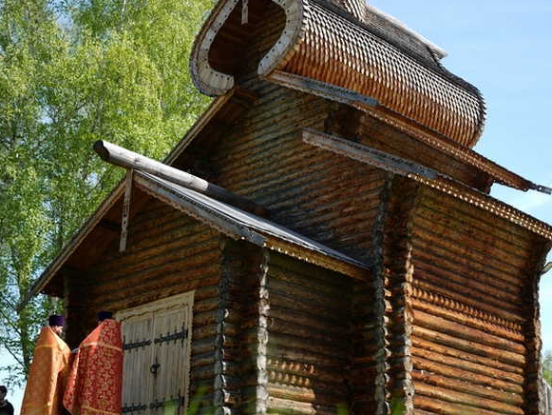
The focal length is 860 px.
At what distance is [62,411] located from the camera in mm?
10746

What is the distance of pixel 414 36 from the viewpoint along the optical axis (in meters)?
17.6

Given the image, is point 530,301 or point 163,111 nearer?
point 530,301

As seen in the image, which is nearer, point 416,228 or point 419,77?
point 416,228

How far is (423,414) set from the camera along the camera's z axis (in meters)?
11.0

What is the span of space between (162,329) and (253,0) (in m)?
5.98

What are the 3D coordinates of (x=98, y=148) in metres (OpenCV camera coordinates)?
(-2.22, -0.74, 10.79)

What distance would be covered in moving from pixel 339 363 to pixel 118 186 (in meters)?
3.94

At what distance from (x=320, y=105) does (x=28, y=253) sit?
8.18 meters

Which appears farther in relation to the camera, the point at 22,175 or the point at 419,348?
the point at 22,175

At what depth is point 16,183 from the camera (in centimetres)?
1819

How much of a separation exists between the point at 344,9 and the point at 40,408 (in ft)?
27.0

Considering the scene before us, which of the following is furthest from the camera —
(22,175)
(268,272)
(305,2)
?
(22,175)

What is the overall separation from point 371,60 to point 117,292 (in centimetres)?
544

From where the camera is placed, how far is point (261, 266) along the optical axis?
1051 centimetres

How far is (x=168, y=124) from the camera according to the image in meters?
19.6

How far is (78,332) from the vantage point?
13.5 metres

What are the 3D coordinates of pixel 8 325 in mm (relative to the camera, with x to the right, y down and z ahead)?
(-6241, 2737, 20129)

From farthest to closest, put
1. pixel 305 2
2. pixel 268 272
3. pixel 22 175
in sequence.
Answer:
pixel 22 175 → pixel 305 2 → pixel 268 272

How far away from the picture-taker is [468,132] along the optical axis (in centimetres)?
1558

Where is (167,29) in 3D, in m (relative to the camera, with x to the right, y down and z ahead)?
(-2.69, -4.44, 21.43)

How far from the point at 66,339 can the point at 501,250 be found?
6.85 meters

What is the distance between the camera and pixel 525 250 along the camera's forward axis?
13439 millimetres
